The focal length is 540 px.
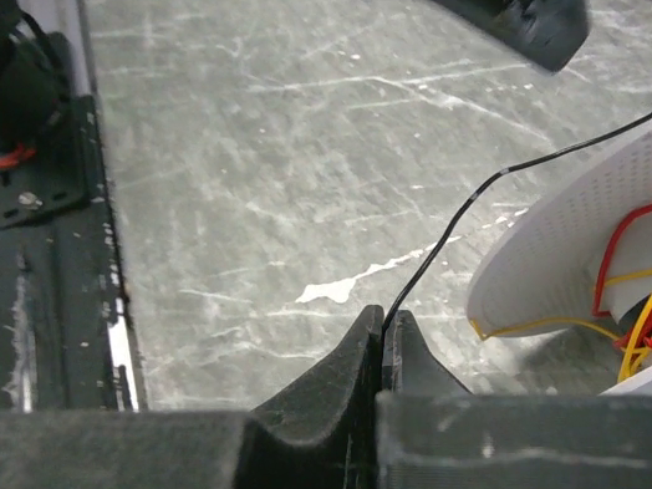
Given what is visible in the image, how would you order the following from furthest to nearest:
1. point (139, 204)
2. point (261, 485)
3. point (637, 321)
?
1. point (139, 204)
2. point (637, 321)
3. point (261, 485)

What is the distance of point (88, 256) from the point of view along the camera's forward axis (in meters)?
0.41

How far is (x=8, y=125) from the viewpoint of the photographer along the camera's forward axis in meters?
0.44

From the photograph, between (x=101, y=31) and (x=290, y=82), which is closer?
(x=290, y=82)

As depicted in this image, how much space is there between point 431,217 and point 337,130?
10.8cm

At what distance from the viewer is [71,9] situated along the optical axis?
21.84 inches

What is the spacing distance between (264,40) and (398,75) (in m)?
0.13

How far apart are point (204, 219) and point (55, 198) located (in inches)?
4.57

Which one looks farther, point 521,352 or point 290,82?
point 290,82

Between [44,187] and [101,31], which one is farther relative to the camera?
[101,31]

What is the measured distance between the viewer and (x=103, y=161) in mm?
455

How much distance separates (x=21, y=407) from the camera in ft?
1.17

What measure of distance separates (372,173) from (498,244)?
8.38 inches

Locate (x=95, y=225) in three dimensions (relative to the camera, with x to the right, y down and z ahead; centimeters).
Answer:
(-16.4, -1.3, 42.0)

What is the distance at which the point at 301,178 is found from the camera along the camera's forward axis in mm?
406

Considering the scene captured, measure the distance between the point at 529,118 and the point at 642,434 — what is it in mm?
400

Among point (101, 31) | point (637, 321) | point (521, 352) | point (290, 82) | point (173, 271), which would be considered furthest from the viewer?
point (101, 31)

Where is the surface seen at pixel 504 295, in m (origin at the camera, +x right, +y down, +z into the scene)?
(0.074, 0.021, 0.216)

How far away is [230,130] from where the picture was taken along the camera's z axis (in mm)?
442

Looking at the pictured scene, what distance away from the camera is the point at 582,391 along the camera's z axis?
0.29 metres

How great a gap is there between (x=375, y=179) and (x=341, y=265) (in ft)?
0.23

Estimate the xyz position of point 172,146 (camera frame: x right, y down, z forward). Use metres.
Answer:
(-0.118, -0.077, 0.446)

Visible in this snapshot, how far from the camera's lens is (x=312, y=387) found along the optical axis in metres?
0.09
